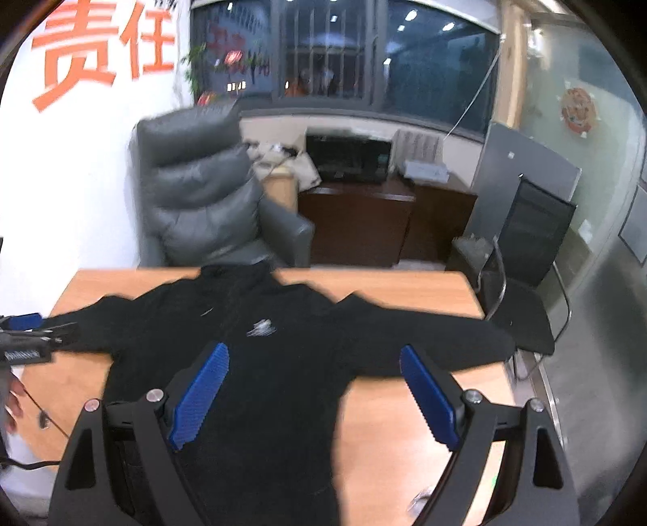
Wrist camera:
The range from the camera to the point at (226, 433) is 13.0 inches.
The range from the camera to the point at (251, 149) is 54.3 inches.
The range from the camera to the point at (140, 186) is 36.8 inches.
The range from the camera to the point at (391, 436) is 13.9 inches.
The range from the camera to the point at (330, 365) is 17.2 inches.
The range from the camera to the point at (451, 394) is 2.9 inches.
